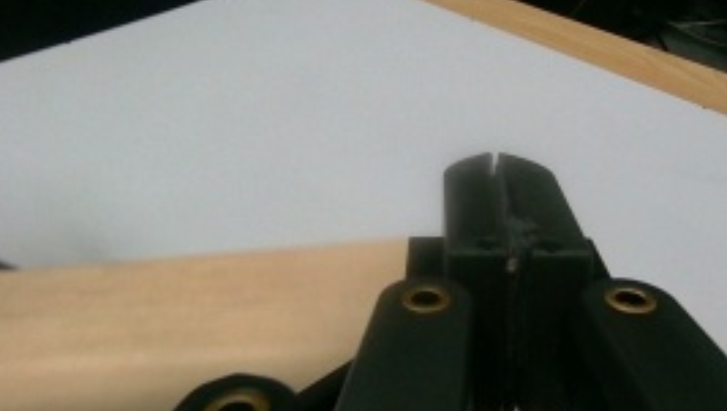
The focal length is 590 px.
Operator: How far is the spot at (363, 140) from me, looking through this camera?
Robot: 360 mm.
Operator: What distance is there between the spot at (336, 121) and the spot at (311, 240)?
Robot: 106 mm.
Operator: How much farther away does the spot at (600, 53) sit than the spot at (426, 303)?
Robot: 393 mm.
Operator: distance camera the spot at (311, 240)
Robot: 299 mm.
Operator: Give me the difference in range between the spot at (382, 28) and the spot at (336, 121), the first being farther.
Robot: 99 mm.
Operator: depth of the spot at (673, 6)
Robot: 1771 mm.
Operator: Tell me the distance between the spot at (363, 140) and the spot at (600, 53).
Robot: 238 mm.
